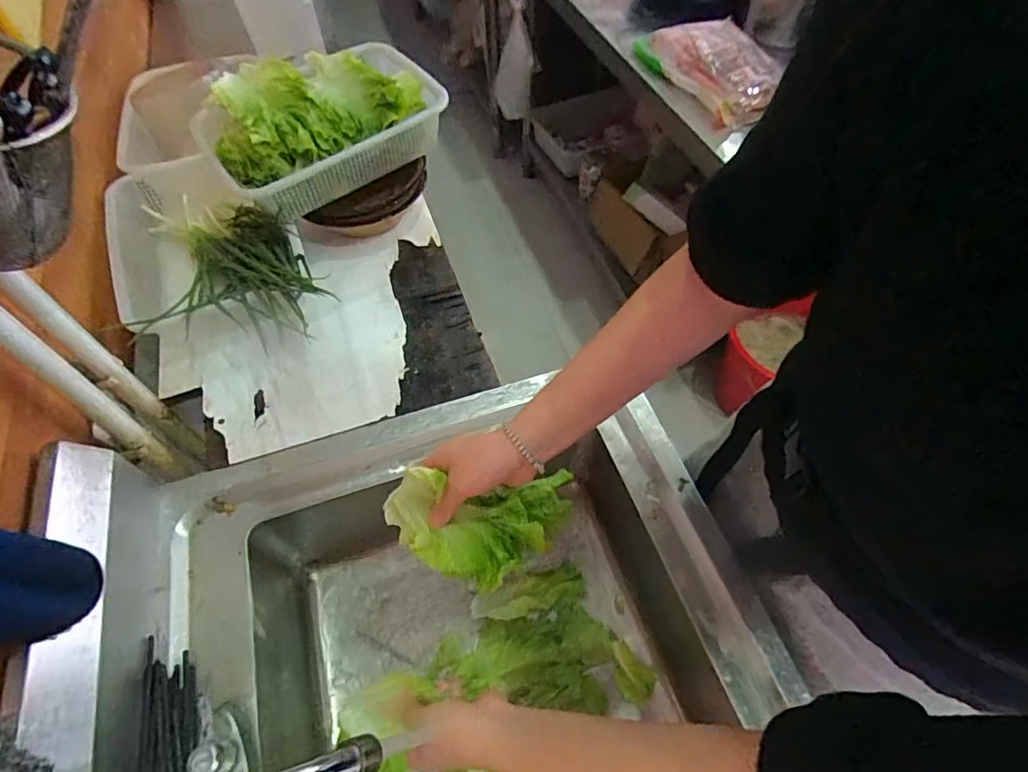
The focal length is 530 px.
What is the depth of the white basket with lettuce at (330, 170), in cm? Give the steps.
Endpoints: (212, 172), (447, 90)
Physical size ≈ 33.1 cm
Size in pixels = √((447 - 212)² + (172 - 90)²) = 249 px
Depth = focal length · physical size / size in pixels = 530 · 33.1 / 249 = 70.5 cm
